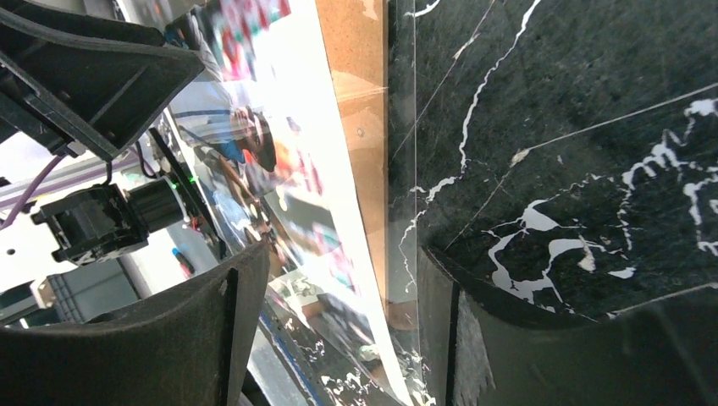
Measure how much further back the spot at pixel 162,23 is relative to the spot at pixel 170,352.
The spot at pixel 162,23 sits 7.7 in further back.
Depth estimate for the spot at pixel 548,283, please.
Maybe 4.4 in.
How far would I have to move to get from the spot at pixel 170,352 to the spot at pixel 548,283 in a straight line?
It comes to 4.1 in.
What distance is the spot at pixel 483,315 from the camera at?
2.9 in from the camera.
